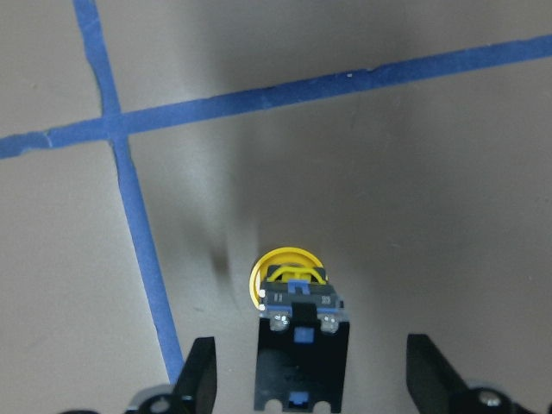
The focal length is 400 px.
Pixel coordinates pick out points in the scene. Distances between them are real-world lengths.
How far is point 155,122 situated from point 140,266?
71 millimetres

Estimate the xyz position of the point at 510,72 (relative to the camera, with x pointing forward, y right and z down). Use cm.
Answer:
(18.9, 11.0, -6.5)

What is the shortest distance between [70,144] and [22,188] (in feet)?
0.104

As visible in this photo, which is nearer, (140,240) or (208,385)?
(208,385)

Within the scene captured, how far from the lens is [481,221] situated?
20.1cm

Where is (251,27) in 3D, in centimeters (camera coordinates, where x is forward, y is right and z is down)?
(18.1, -1.2, -8.2)

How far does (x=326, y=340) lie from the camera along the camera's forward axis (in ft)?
0.431

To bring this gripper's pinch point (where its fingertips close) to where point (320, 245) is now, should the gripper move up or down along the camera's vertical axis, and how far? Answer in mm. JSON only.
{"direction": "up", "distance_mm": 39}

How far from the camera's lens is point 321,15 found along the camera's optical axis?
0.596ft

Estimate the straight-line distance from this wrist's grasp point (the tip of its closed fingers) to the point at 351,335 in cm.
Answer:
5.7

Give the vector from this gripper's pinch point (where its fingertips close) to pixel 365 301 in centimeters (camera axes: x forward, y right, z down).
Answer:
(4.6, 3.2, -1.0)

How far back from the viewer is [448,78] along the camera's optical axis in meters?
0.188

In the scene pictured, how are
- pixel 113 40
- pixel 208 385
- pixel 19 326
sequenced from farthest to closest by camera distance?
pixel 19 326 → pixel 113 40 → pixel 208 385

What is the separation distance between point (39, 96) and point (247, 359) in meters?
0.163

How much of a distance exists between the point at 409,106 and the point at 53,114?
16.6cm

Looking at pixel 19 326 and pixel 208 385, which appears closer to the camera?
pixel 208 385

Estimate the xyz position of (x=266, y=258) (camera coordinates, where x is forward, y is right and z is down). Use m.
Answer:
(0.199, -0.006, 0.025)

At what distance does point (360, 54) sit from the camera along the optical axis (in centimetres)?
18.5

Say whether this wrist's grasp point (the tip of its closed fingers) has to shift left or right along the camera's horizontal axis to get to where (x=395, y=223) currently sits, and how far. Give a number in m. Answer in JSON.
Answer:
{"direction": "right", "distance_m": 0.046}

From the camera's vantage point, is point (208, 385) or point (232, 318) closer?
point (208, 385)

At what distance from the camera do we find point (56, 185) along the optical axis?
7.49 inches

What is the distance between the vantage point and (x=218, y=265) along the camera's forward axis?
200 mm

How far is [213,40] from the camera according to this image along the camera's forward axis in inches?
7.15

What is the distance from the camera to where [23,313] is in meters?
0.201

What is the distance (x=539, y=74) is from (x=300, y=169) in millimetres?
122

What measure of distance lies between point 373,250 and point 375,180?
35 mm

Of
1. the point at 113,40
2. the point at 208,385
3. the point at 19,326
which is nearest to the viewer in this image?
the point at 208,385
